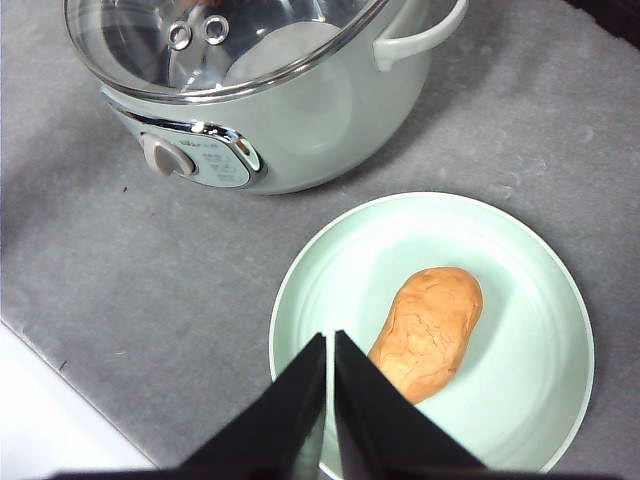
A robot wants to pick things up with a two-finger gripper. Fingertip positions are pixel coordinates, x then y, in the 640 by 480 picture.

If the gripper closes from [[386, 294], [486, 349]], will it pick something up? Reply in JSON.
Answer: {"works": true}

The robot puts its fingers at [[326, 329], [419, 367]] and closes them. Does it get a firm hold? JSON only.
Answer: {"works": false, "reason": "finger_hits_object"}

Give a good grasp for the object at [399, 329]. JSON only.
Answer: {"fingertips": [[379, 303], [484, 358]]}

